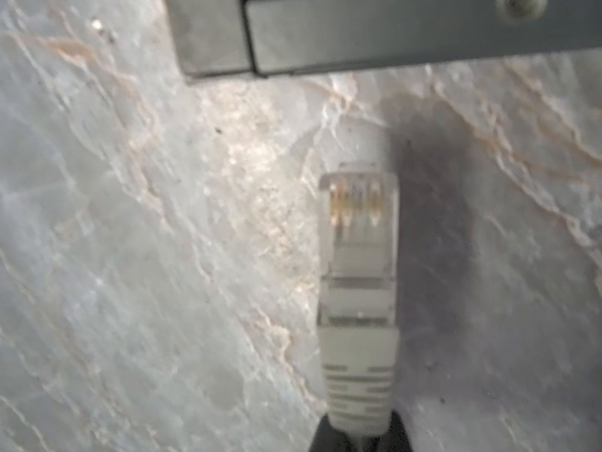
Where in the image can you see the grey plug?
(360, 235)

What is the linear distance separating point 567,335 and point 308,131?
6.3cm

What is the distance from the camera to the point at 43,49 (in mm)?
94

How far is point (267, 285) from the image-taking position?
104 mm

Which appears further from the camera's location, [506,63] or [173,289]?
[173,289]

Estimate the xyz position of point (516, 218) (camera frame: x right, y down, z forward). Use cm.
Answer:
(4.0, -0.1, 8.2)

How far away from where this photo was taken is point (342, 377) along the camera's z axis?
7.9 centimetres

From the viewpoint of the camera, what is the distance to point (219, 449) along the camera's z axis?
0.434 ft

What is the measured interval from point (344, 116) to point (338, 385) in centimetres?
4.3

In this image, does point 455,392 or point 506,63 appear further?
point 455,392

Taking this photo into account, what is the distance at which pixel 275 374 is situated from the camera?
115 millimetres

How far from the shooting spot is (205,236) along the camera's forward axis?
0.10 metres

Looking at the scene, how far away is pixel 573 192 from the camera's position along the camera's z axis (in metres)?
0.08

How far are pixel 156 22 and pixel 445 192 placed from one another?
0.198 feet

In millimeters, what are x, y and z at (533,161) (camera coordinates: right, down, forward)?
(41, -11, 76)

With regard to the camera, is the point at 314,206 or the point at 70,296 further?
the point at 70,296

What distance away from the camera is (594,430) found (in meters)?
0.10

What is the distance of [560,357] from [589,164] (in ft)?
0.13
